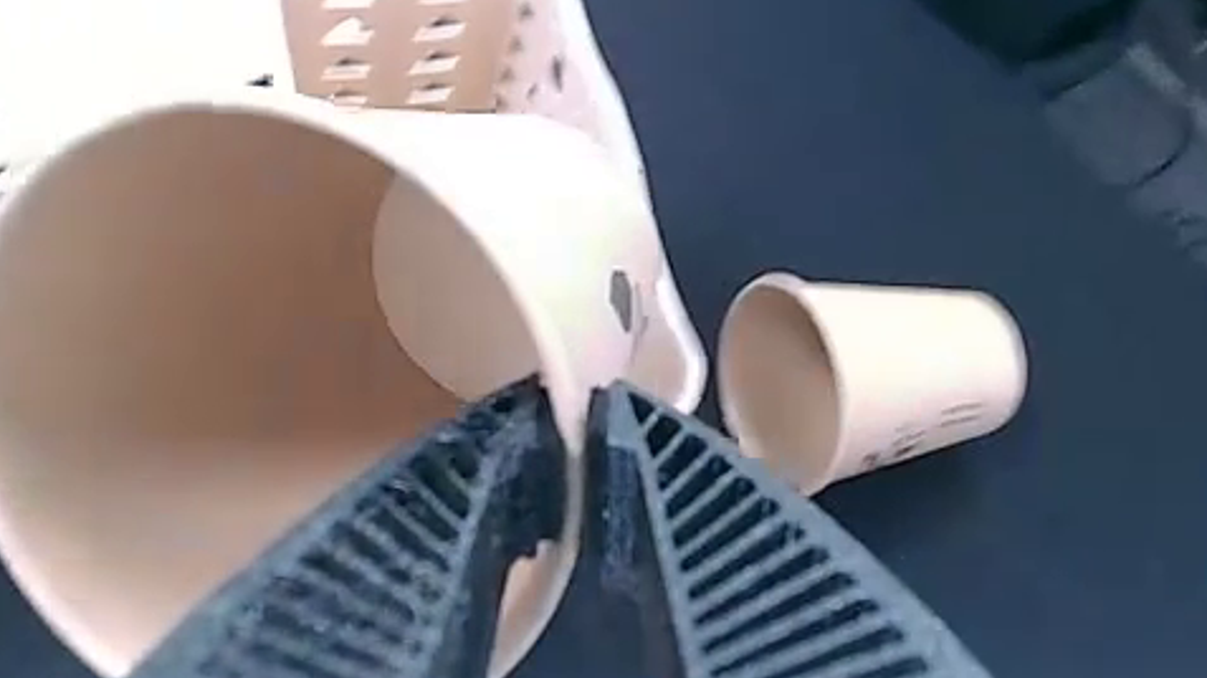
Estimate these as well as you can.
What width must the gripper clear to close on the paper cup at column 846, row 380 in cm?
around 6.1cm

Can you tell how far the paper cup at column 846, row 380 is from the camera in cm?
around 34.9cm

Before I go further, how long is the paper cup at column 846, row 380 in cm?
around 10.2cm

